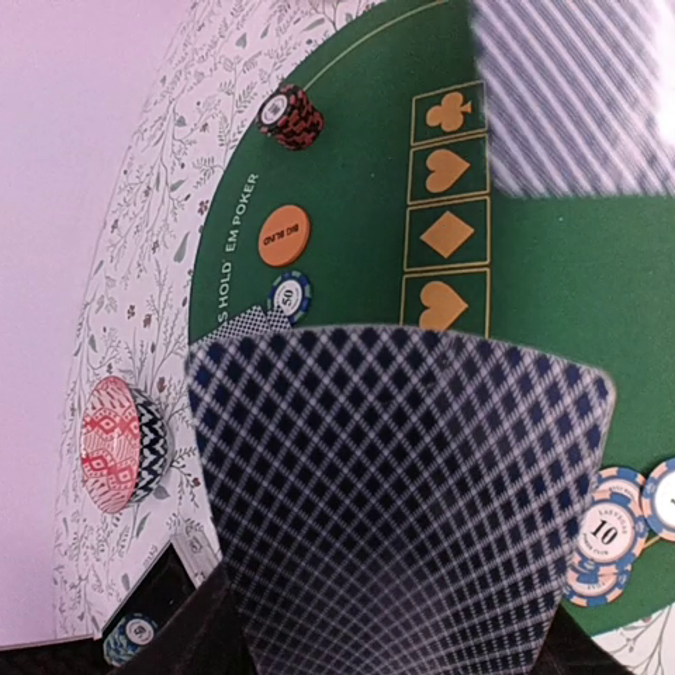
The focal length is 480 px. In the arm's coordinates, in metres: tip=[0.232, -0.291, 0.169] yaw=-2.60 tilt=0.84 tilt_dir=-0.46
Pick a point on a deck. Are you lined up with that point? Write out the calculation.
Deck: at (390, 522)
Going straight down, the gripper lands at: (373, 573)
Error right in the image ≈ 0.019 m
Error up in the image ≈ 0.016 m
Image right, in the arm's axes = (cos(yaw), sin(yaw)) = (cos(-2.60), sin(-2.60)) = (-0.857, -0.516)
Image up, in the arm's axes = (-sin(yaw), cos(yaw)) = (0.516, -0.857)
Move = error right × image right + error up × image up = 0.019 × (-0.857, -0.516) + 0.016 × (0.516, -0.857) = (-0.008, -0.024) m
Target = tip + move = (0.232, -0.291) + (-0.008, -0.024) = (0.224, -0.315) m
Distance to move = √((-0.008)² + (-0.024)²) = 0.025 m
Lined up (within 0.02 m)? 0.025 ≥ 0.02, so no
